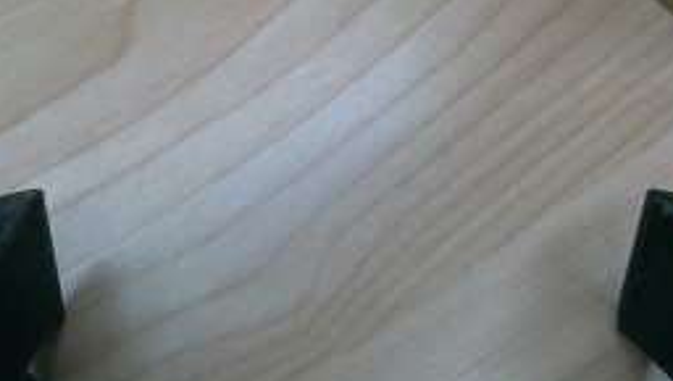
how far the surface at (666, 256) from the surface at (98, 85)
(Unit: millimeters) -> 100
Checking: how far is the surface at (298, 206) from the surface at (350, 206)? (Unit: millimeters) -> 9
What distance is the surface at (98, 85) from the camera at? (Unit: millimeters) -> 109
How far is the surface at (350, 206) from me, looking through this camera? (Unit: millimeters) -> 102
